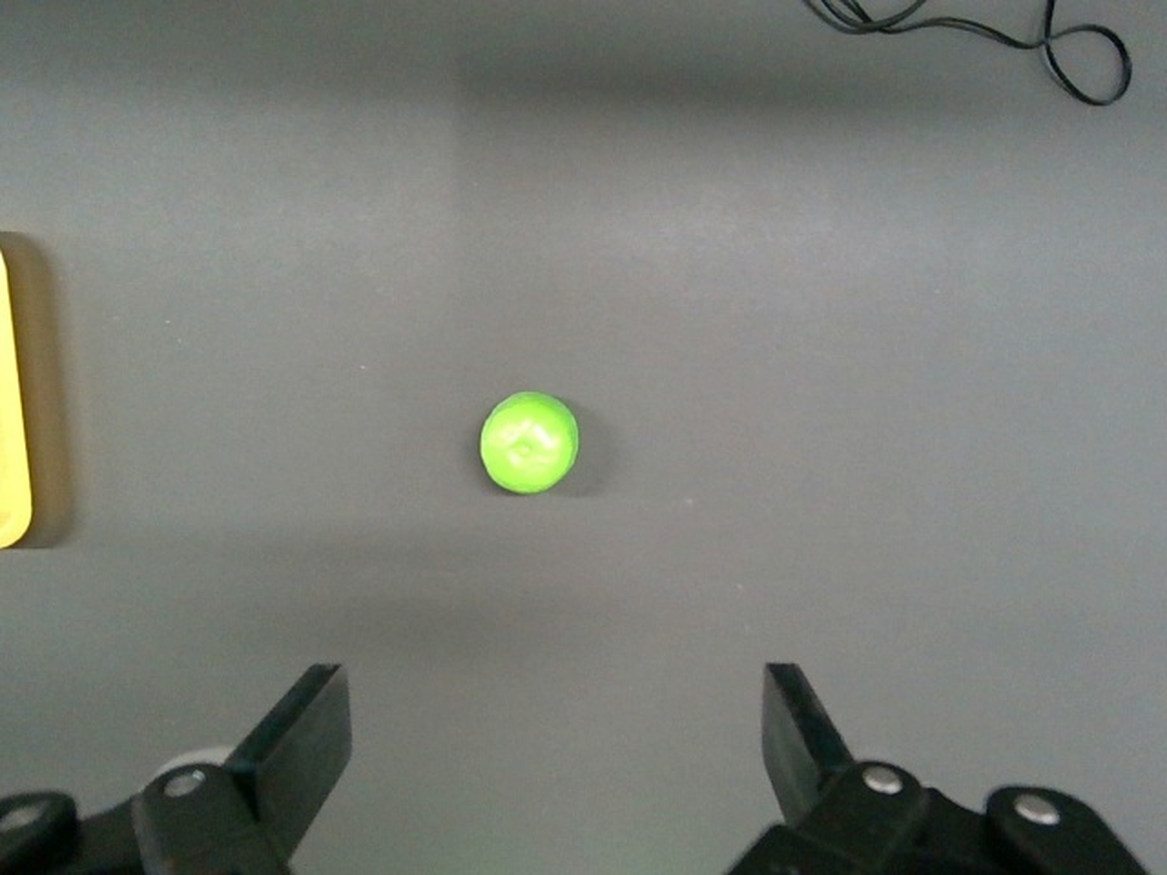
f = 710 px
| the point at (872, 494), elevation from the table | 0 millimetres |
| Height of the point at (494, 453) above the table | 69 millimetres |
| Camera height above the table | 583 millimetres |
